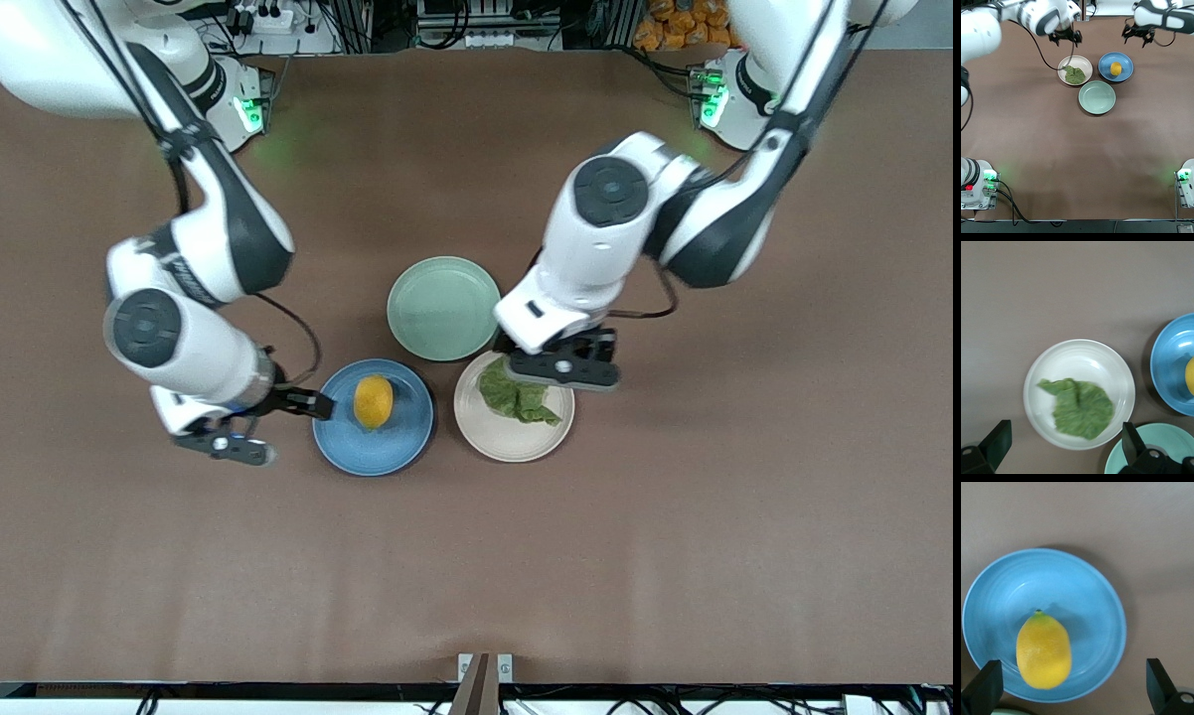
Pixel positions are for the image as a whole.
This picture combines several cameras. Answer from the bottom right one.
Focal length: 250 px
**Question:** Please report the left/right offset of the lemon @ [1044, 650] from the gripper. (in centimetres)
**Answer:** Left: 3.8 cm

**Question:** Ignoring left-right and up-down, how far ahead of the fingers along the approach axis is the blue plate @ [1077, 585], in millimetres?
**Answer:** 132 mm

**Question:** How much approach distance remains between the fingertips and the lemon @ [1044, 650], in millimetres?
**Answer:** 91 mm

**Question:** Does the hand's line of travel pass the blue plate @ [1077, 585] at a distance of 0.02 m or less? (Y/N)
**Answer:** N

